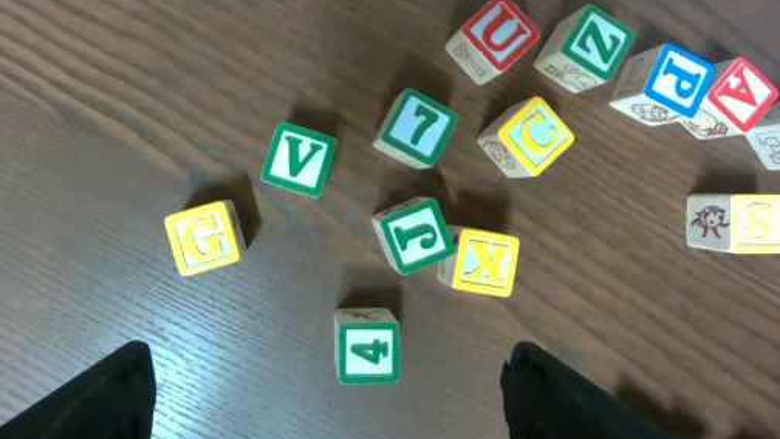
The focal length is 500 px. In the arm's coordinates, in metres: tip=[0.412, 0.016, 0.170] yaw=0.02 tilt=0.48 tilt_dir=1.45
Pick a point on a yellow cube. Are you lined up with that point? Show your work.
Yellow cube: at (203, 226)
Spot straight below the gripper: (299, 263)
Gap right in the image ≈ -0.047 m
Gap up in the image ≈ 0.021 m
Image right, in the arm's axes = (cos(yaw), sin(yaw)) = (cos(0.02), sin(0.02)) = (1.000, 0.020)
Image up, in the arm's axes = (-sin(yaw), cos(yaw)) = (-0.020, 1.000)
Move = gap right × image right + gap up × image up = -0.047 × (1.000, 0.020) + 0.021 × (-0.020, 1.000) = (-0.047, 0.020) m
Goal = tip + move = (0.412, 0.016) + (-0.047, 0.020) = (0.365, 0.036) m
Length of the move = √((-0.047)² + 0.020²) = 0.051 m
Lined up (within 0.02 m)? 0.051 ≥ 0.02, so no
